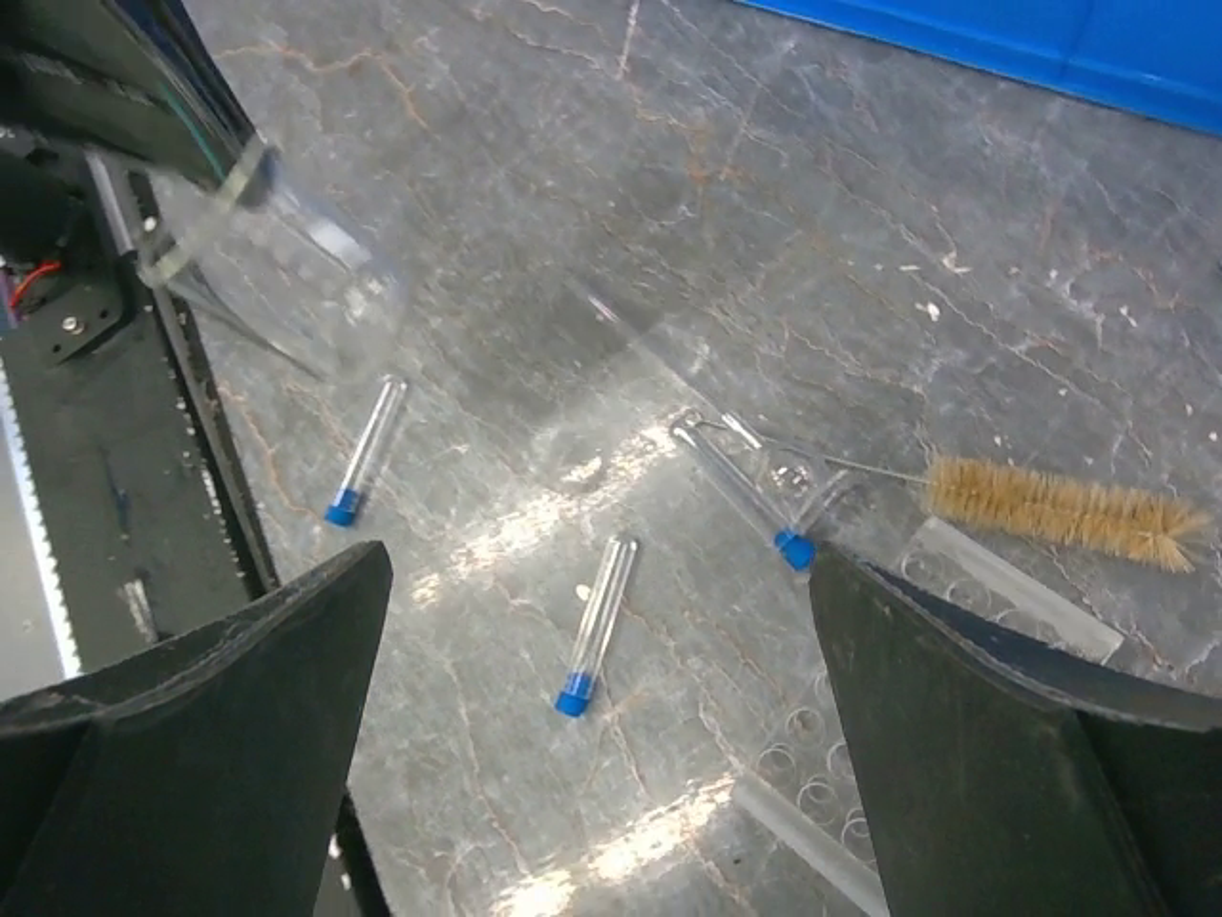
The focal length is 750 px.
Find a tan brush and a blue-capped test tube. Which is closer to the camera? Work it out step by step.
Tan brush: pixel (1131, 524), depth ≈ 27.4 cm
Blue-capped test tube: pixel (604, 600), depth ≈ 34.7 cm
Compare the depths: 27.4 < 34.7
Closer: tan brush
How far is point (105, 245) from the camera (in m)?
0.480
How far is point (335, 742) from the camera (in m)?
0.120
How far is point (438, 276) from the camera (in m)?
0.411
